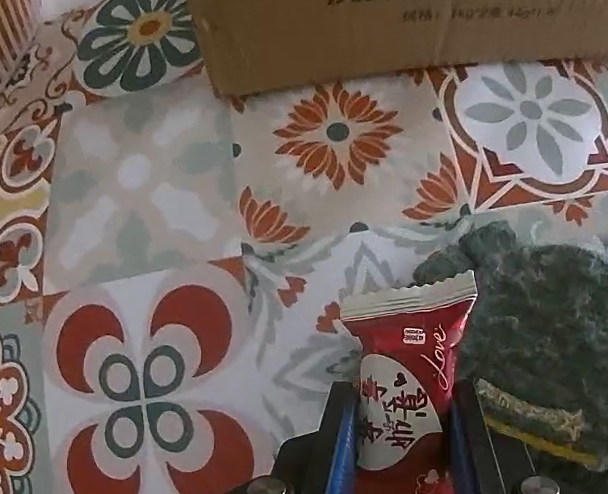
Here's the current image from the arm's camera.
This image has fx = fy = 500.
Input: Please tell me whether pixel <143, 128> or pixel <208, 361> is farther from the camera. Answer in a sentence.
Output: Pixel <143, 128> sits farther back.
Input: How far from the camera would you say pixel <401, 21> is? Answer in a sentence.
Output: I'd estimate 18.9 cm.
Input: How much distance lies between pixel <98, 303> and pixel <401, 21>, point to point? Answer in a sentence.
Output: The distance is about 16.9 cm.
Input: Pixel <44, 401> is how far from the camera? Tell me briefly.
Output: Looks like 17.8 cm.
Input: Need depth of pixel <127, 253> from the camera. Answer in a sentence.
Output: The camera is 20.0 cm from pixel <127, 253>.
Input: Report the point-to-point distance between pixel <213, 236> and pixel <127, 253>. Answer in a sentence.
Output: My estimate is 3.9 cm.
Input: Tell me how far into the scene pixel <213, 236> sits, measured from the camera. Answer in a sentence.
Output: It's about 19.9 cm away.
